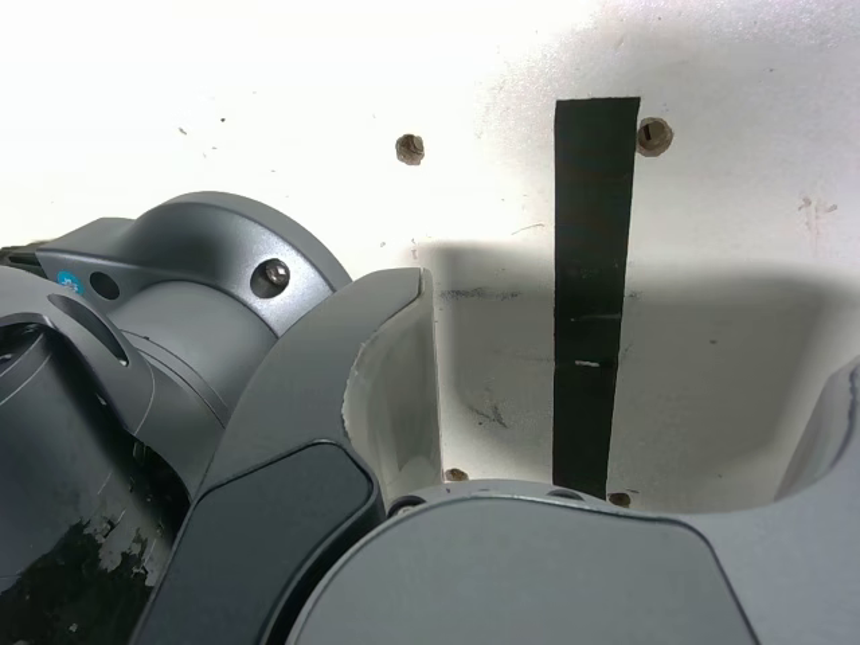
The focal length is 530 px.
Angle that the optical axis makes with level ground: 53°
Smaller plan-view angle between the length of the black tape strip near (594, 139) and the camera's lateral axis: 83°
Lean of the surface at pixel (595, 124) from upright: 89°
